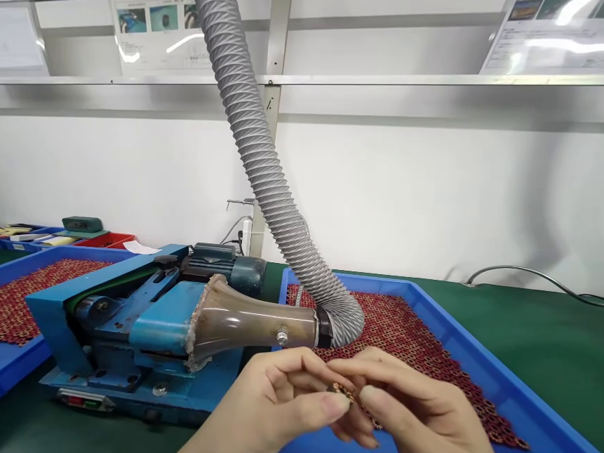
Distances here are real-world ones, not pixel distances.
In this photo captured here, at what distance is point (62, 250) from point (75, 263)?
0.097m

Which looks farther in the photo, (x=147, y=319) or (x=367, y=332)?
(x=367, y=332)

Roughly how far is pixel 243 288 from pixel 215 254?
12.2cm

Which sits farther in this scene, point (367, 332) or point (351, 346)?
point (367, 332)

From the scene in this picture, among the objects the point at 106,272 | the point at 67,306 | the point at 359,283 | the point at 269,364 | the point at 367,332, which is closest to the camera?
the point at 269,364

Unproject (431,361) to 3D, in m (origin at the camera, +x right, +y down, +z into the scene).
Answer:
(0.245, 0.350, 0.474)

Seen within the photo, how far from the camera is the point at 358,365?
0.150 m

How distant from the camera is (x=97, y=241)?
0.752 meters

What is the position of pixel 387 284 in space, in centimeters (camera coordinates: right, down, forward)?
(24.0, 22.8, 70.1)

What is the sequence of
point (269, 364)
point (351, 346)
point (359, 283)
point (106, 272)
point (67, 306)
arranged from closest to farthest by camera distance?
1. point (269, 364)
2. point (67, 306)
3. point (106, 272)
4. point (351, 346)
5. point (359, 283)

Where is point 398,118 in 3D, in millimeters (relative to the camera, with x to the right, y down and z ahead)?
(260, -403, 719)

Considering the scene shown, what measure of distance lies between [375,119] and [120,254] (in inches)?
38.81

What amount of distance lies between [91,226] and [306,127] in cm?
100.3

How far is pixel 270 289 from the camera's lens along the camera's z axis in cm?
62.6

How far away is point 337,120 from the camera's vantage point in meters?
0.697

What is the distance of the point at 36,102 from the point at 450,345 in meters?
1.467

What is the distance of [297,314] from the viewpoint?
12.64 inches

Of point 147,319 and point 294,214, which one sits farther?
point 294,214

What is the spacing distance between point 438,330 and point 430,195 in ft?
1.685

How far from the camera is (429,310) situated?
0.598 meters

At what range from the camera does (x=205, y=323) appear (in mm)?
261

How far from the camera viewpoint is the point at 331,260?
0.859 metres

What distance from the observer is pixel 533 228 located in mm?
907
